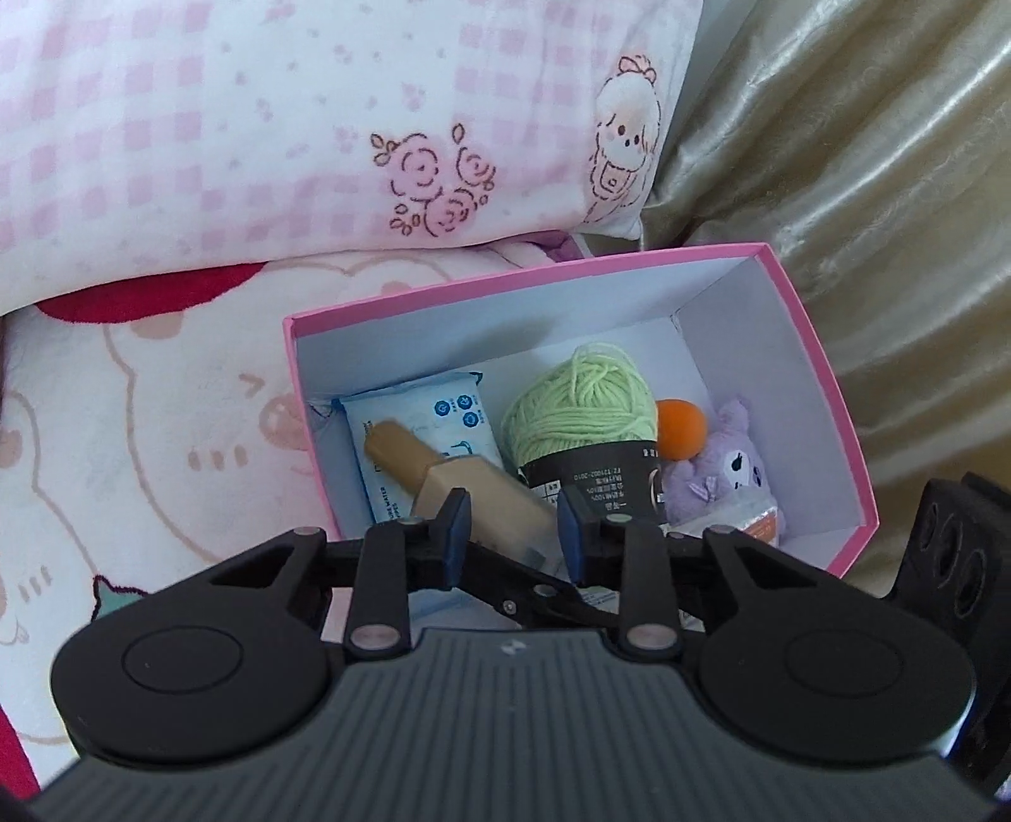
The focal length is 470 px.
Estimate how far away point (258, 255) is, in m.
0.244
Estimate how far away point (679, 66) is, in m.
0.328
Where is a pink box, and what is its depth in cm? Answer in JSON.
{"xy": [821, 391], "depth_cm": 25.7}
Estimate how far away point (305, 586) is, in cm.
7.5
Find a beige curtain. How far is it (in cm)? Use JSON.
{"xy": [853, 158], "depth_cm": 35.2}
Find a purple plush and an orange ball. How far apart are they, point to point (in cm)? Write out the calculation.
Purple plush: pixel (726, 473), depth: about 28.5 cm
Orange ball: pixel (682, 429), depth: about 28.9 cm
Offset across the image: about 4.4 cm
Depth offset = 28.9 - 28.5 = 0.4 cm
Straight-line distance = sqrt(offset across the image^2 + depth offset^2) = sqrt(4.4^2 + 0.4^2) = 4.4 cm
